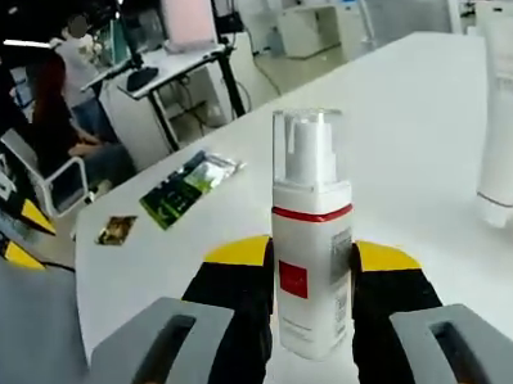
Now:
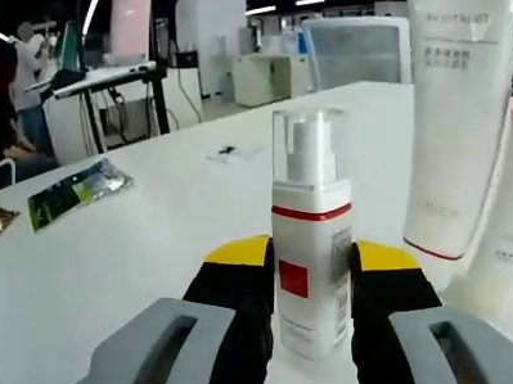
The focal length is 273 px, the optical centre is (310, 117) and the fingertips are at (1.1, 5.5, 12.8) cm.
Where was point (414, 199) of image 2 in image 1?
[485, 166]
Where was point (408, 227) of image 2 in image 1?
[481, 185]
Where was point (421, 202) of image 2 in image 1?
[490, 170]
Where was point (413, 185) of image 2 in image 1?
[484, 157]
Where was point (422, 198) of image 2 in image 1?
[491, 168]
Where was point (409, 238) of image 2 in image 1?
[482, 190]
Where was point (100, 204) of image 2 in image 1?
[222, 191]
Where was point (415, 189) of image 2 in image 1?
[486, 160]
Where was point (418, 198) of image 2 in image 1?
[488, 167]
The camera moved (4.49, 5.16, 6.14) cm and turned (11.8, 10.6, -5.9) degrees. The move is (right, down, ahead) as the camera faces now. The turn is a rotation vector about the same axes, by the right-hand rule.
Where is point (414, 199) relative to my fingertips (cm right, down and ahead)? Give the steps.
In image 1: (485, 166)
Lens distortion: too large to triangulate
Depth ≈ 13.9 cm
Right of the camera ≈ 5.8 cm
Down from the camera ≈ 4.6 cm
From the fingertips = (right, down, depth) - fingertips = (5.8, 4.6, 13.9) - (1.1, 5.5, 12.8) = (4.7, -0.9, 1.1) cm
Between the fingers? maybe
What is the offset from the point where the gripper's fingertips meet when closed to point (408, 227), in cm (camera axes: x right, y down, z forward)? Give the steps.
In image 1: (481, 185)
Lens distortion: too large to triangulate
Depth ≈ 14.6 cm
Right of the camera ≈ 5.8 cm
Down from the camera ≈ 6.6 cm
From the fingertips = (right, down, depth) - fingertips = (5.8, 6.6, 14.6) - (1.1, 5.5, 12.8) = (4.7, 1.1, 1.8) cm
Between the fingers? no
